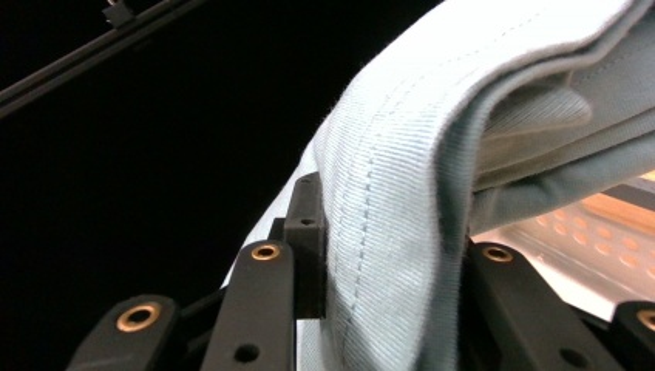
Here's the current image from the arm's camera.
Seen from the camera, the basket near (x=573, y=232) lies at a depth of 25.0 cm.
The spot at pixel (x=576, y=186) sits 9.4 cm from the camera.
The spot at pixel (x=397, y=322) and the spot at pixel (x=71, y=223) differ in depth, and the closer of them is the spot at pixel (x=397, y=322).
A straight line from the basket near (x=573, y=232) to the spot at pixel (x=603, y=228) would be 2.5 cm long.
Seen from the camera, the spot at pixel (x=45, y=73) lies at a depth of 66.1 cm.
